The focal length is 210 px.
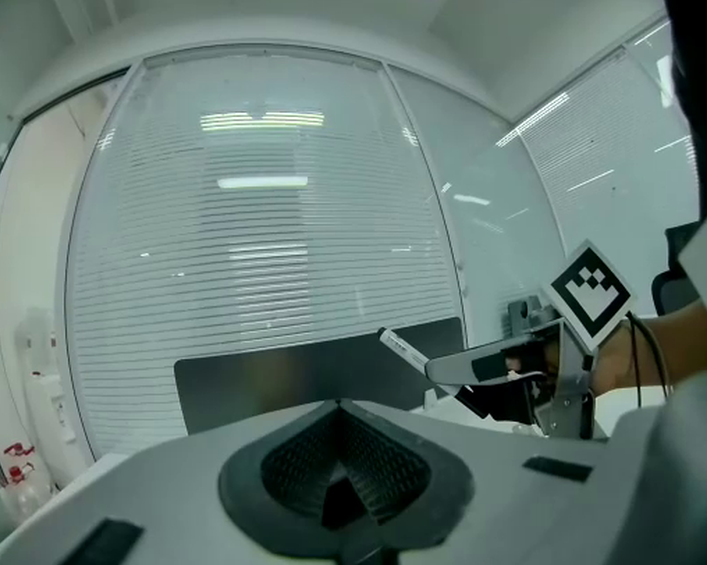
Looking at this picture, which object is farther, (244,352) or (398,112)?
(398,112)

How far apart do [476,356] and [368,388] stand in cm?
39.4

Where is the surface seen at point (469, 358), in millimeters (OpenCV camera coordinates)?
(104, 65, 168)

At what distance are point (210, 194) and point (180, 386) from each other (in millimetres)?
497

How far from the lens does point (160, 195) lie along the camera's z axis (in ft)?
1.407

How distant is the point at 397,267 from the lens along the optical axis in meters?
0.637

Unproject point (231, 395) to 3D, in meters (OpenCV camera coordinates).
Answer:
(-0.267, 0.250, 0.379)

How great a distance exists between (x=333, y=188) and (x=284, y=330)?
43.9cm

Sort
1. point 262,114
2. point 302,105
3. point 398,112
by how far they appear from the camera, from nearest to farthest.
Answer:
point 262,114 < point 302,105 < point 398,112

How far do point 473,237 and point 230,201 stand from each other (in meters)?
0.862

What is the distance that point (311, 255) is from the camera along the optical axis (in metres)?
0.550

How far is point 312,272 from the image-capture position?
1.781 feet

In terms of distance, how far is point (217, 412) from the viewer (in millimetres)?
359

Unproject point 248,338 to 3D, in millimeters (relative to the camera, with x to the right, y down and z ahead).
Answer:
(-250, 133, 452)

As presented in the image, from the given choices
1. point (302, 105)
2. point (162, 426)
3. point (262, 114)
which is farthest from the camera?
point (302, 105)

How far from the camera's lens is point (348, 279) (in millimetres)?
575

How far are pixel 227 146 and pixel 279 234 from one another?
34.8 centimetres

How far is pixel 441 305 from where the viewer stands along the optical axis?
0.670 metres

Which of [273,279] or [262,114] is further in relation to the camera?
[262,114]

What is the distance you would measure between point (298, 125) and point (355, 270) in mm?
544

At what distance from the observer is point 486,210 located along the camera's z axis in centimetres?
86.4

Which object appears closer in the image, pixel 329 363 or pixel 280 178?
pixel 329 363

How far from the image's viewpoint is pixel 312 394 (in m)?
0.442
